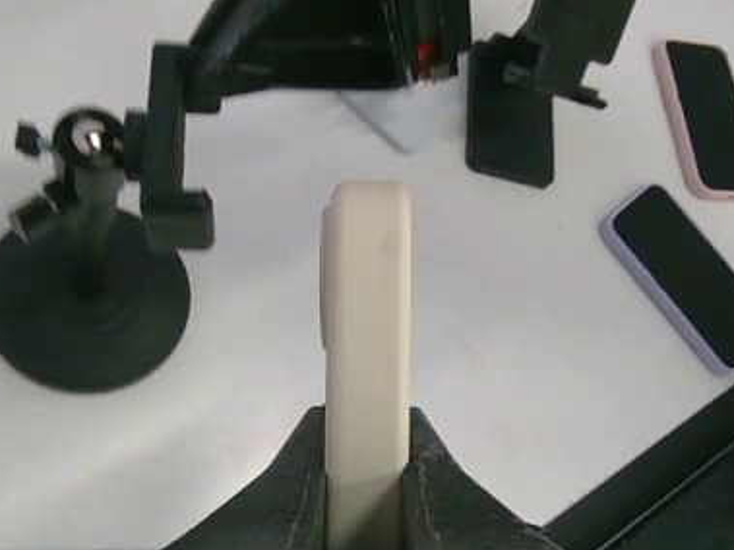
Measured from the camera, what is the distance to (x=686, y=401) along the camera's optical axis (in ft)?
1.79

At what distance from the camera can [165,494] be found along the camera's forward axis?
1.336ft

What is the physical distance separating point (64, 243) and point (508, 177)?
12.13 inches

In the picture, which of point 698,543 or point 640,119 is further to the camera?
point 640,119

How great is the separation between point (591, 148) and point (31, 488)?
464mm

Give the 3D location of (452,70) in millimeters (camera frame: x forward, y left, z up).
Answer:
(273, -30, 71)

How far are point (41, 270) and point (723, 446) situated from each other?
0.48 metres

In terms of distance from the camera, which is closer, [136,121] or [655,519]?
[136,121]

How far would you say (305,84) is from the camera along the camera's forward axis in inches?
11.38

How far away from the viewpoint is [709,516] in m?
0.51

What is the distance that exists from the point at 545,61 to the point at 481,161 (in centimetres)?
8.2

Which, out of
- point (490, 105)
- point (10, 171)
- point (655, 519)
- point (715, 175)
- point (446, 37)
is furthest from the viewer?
point (715, 175)

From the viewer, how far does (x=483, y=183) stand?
558 mm

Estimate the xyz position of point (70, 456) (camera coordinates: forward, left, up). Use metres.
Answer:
(0.399, 0.158, -0.097)

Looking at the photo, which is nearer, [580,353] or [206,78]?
[206,78]

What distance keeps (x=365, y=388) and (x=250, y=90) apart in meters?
0.20

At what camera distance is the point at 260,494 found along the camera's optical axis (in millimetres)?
96

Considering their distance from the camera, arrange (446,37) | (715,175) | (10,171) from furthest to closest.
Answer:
(715,175) > (10,171) > (446,37)

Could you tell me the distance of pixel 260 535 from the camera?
0.08 metres

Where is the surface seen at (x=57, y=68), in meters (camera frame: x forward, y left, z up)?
(0.480, 0.191, 0.127)

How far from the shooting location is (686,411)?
54.4cm

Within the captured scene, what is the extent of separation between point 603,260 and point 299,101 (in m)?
0.25

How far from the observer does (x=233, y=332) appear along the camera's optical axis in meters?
0.45
